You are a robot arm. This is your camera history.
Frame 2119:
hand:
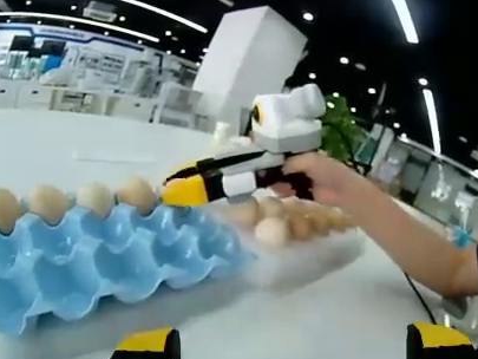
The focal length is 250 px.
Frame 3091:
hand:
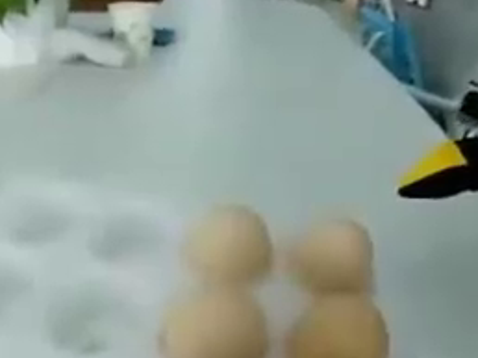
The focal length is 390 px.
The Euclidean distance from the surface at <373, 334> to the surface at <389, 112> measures 440 millimeters.
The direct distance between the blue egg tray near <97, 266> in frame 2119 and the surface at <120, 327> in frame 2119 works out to 45 millimeters.
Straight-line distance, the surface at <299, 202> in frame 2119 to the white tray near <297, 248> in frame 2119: 133 millimeters.
